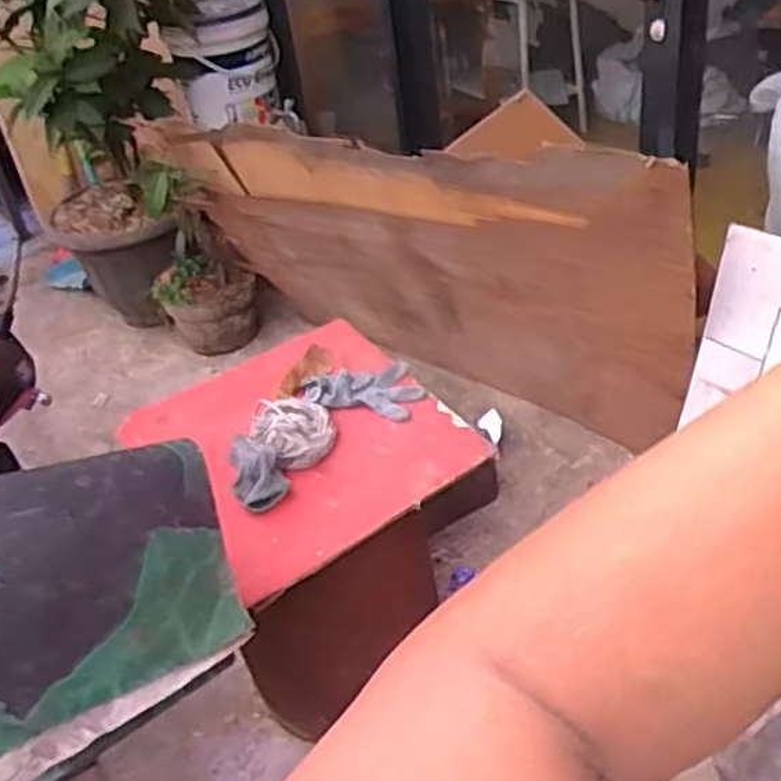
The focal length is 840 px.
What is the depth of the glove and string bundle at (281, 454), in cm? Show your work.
Opposite edges: (325, 407), (235, 497)
Actual size ≈ 17.8 cm
Size in pixels = √((325 - 235)² + (497 - 407)²) = 127 px
Distance from the camera = focal length × actual size / size in pixels = 840 × 17.8 / 127 = 117.7 cm
